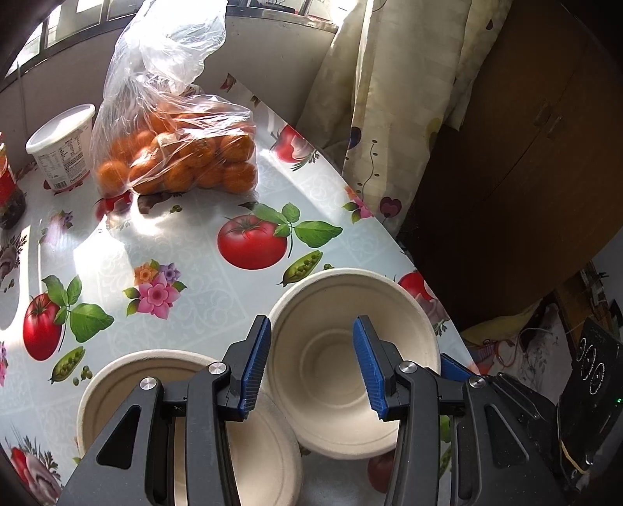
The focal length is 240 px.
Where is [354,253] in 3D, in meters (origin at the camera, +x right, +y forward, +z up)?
(0.048, 0.255, 0.009)

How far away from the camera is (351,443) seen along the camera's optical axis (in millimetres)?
115

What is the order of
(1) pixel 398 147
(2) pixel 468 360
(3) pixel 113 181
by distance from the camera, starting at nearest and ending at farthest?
(3) pixel 113 181, (2) pixel 468 360, (1) pixel 398 147

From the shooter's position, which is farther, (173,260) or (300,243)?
(300,243)

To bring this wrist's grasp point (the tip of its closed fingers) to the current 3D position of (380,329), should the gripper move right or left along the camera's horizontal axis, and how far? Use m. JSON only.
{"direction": "right", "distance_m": 0.058}

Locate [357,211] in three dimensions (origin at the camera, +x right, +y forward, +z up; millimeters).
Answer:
(54, 267, 58)

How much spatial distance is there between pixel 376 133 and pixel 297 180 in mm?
181

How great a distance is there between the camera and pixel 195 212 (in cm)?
22.9

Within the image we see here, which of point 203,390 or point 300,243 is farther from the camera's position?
point 300,243

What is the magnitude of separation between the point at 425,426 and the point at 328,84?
1.941 feet

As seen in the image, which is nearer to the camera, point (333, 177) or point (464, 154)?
point (333, 177)

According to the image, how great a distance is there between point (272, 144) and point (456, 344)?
0.350 meters

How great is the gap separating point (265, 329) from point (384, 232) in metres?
0.193

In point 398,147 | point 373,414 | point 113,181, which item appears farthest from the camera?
point 398,147

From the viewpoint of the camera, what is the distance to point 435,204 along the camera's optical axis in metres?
0.781

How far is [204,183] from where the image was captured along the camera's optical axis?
236 mm

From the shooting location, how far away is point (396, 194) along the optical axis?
41.4cm

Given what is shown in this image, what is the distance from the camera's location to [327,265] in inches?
9.40

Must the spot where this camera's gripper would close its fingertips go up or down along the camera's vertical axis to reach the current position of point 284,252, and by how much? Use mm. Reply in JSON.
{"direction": "up", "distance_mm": 44}

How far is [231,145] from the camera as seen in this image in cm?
22.1

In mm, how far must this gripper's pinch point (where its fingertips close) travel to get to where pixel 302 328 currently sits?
41

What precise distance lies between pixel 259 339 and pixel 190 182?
0.683 ft

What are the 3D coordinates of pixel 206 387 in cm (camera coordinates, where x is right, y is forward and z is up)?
(-3.4, 6.6, -4.2)

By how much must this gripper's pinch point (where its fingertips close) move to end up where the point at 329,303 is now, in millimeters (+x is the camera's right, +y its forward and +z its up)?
(15, 46, 3)

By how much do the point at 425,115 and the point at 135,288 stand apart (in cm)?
45.3

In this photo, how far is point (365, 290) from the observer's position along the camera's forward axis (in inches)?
7.08

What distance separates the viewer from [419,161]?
0.365 metres
